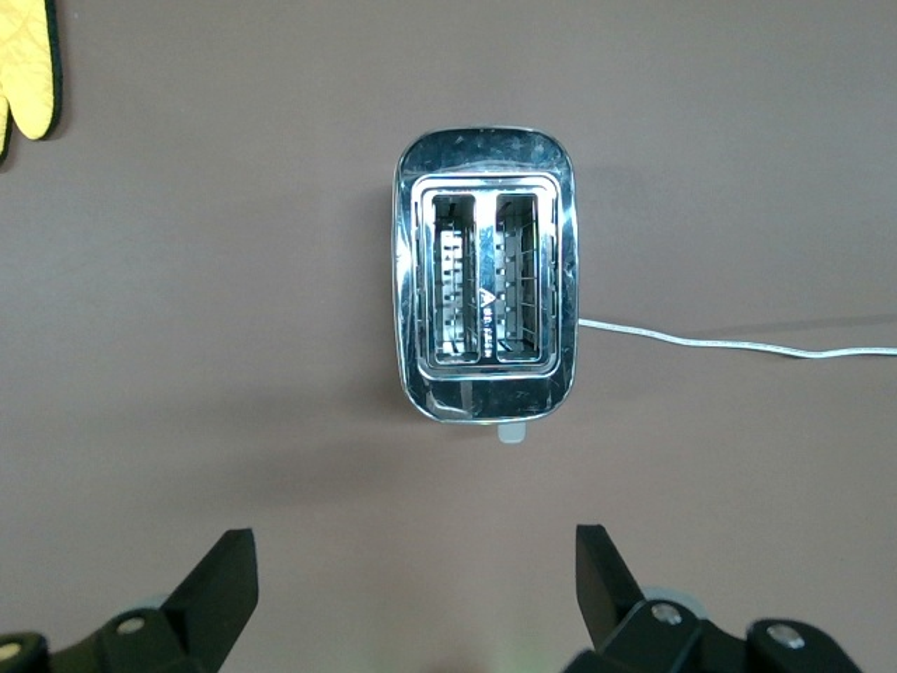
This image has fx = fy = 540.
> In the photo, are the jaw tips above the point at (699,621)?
yes
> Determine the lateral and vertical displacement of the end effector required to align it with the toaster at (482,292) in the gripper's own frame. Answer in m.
0.040 right and 0.064 up
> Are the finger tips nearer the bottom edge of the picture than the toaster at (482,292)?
yes
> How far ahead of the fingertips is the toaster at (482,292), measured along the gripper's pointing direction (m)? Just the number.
0.309
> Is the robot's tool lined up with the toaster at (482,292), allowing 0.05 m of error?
no
